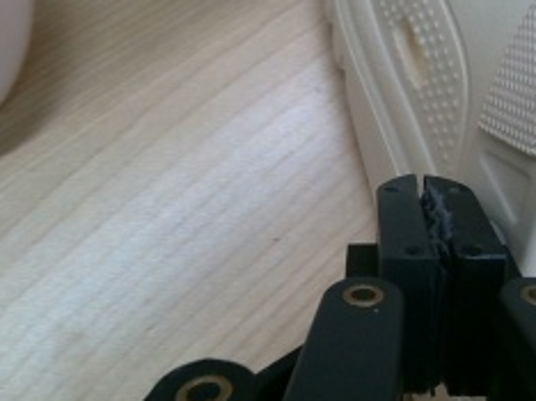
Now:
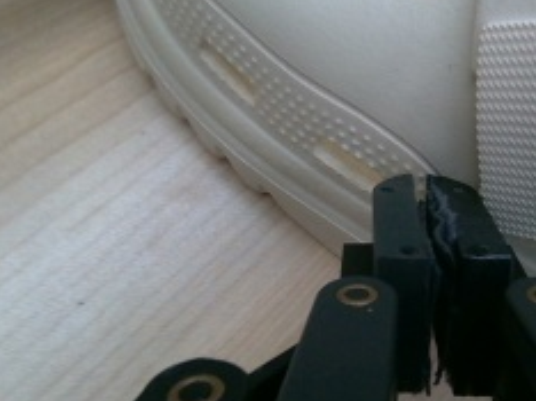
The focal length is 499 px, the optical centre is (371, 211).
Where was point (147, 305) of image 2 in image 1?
[330, 245]
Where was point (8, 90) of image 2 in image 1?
[205, 52]
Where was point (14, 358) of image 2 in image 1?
[225, 285]
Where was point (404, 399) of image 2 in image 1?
out of view
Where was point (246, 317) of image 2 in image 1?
hidden
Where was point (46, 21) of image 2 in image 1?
out of view
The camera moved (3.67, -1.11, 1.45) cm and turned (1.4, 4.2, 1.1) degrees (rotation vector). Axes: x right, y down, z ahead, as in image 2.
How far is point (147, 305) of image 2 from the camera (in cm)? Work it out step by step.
Match in image 1: (330, 245)
Lens distortion: small
With the camera's turn undone = (330, 245) rotated by (-1.4, -4.2, -1.1) degrees = (294, 259)
Shift in x = 294 - 147 = 147 px
Pixels from centre = 294 - 371 = -77 px
Depth = (focal length × move right - pixels from centre × move ahead) / shift = (499 × 3.67 - (-77) × 1.45) / 147 = (1831.33 - (-111.65)) / 147 = 1942.98 / 147 = 13.2 cm
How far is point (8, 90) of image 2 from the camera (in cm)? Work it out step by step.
Match in image 1: (205, 52)
Lens distortion: small
With the camera's turn undone = (205, 52) rotated by (-1.4, -4.2, -1.1) degrees = (162, 65)
Shift in x = 162 - 8 = 154 px
Pixels from centre = 162 - 371 = -209 px
Depth = (focal length × move right - pixels from centre × move ahead) / shift = (499 × 3.67 - (-209) × 1.45) / 154 = (1831.33 - (-303.05)) / 154 = 2134.38 / 154 = 13.9 cm
